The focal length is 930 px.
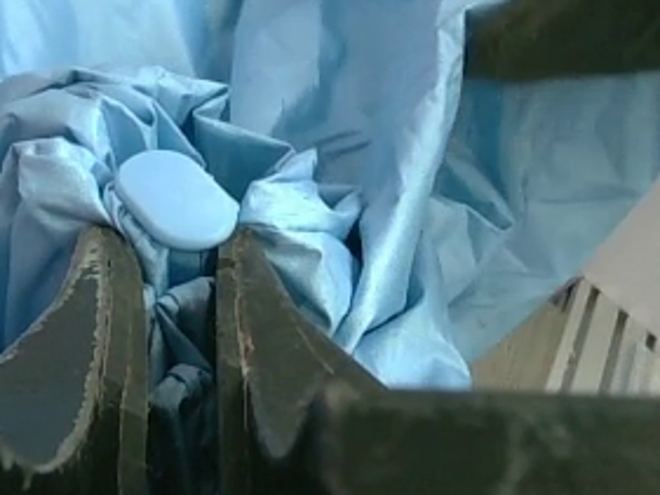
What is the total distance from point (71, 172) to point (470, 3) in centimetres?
9.1

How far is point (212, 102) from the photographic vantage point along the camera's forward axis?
0.187m

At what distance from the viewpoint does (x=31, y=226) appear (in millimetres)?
141

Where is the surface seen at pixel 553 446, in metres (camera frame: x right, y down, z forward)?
(0.008, 0.007, 0.036)

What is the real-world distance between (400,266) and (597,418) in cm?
13.0

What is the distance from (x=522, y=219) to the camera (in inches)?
9.48

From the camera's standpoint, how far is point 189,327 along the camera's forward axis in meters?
0.129

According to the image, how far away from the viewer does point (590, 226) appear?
24.7 cm

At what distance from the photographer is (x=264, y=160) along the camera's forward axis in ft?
0.574

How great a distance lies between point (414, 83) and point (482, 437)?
0.152m

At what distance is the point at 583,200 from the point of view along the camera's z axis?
0.243 m

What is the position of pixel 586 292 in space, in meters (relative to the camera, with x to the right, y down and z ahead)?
(0.215, 0.035, 0.830)

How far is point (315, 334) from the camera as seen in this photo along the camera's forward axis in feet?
0.330

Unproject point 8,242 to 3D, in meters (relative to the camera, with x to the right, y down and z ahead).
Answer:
(-0.053, -0.001, 0.147)

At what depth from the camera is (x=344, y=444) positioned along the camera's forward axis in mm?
35
